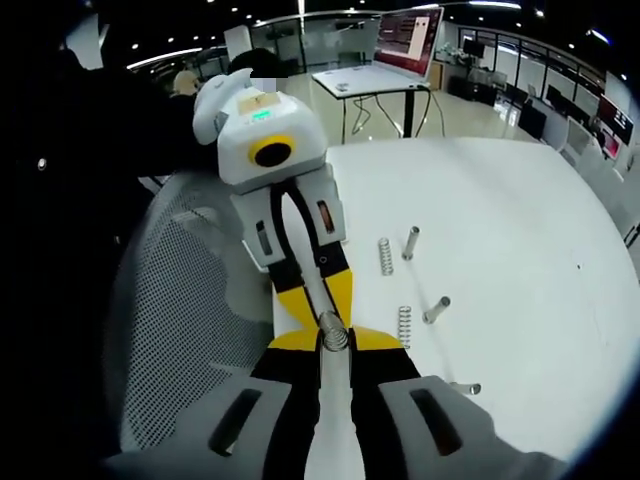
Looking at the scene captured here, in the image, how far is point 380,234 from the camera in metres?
0.32

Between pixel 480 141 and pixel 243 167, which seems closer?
pixel 243 167

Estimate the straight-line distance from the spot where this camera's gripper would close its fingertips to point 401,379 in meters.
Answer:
0.07

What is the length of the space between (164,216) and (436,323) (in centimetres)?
34.6

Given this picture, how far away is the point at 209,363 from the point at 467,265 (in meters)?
0.36

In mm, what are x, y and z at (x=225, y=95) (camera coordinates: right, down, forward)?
(-64, -88, 98)

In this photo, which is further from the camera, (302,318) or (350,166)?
(350,166)

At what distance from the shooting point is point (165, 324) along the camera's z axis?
0.501ft

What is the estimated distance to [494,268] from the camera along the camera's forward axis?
0.809 feet

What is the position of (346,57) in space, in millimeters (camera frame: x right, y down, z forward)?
(432, -4298, 3704)

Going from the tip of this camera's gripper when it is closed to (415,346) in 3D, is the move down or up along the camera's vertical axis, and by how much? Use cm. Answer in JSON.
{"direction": "down", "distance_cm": 6.4}

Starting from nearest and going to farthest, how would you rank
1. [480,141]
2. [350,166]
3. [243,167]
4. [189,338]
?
[243,167], [189,338], [350,166], [480,141]

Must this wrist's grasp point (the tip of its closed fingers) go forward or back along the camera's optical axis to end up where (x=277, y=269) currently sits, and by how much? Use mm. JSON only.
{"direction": "forward", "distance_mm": 26}

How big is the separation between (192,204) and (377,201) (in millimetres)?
292

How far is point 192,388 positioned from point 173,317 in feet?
0.25

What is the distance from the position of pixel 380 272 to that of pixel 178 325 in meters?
0.26

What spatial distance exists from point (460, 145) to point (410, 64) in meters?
0.27

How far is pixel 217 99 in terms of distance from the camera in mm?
96

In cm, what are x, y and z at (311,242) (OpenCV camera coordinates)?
(-1.3, 0.4, 16.6)

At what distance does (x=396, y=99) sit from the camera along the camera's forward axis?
109.19 inches

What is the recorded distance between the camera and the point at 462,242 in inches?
11.21

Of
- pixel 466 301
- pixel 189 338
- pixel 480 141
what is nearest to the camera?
pixel 189 338

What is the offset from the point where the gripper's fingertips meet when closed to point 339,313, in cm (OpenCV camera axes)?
(0.4, -0.4, 2.8)

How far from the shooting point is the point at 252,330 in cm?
25.5

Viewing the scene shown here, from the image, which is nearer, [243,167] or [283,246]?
[243,167]

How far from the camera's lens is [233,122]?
0.09 meters

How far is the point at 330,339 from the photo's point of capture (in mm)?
117
